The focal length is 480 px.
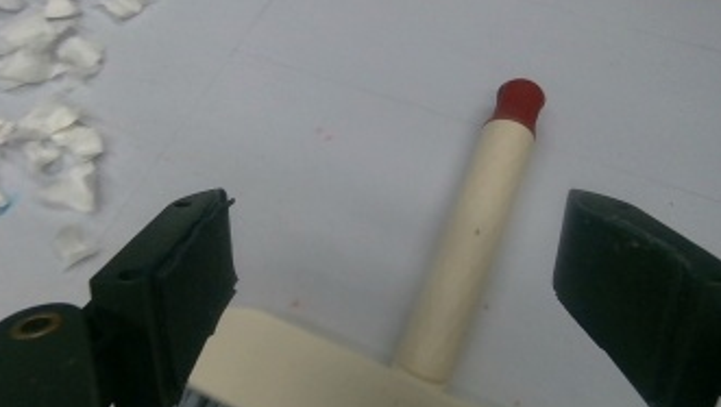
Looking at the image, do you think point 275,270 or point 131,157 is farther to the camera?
point 131,157

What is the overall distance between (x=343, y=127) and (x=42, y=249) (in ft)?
0.44

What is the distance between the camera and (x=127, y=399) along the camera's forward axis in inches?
2.66

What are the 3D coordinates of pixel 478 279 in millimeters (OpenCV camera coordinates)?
(45, 29, 183)

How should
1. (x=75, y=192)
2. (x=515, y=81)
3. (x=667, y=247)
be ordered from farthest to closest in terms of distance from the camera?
(x=515, y=81), (x=75, y=192), (x=667, y=247)

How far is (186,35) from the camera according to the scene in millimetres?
247

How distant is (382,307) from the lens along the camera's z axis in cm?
18.2

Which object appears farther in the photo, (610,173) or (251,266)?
(610,173)

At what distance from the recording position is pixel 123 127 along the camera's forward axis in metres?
0.22

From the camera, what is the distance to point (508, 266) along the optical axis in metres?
0.19

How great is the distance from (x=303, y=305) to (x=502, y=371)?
7.7 centimetres

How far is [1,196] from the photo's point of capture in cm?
19.6

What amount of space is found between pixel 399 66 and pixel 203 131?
103 mm

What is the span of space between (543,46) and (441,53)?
0.06 meters

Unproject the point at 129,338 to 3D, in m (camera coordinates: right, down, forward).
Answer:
(-0.033, 0.019, 0.066)

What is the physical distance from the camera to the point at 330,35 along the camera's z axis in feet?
0.83

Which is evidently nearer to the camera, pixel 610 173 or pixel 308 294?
pixel 308 294

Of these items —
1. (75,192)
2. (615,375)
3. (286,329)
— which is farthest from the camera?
(75,192)

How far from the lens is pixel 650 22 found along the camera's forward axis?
269mm

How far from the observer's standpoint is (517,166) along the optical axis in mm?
202

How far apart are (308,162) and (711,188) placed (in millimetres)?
184

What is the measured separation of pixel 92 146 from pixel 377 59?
143mm

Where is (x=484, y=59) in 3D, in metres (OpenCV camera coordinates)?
(0.065, -0.076, 0.249)
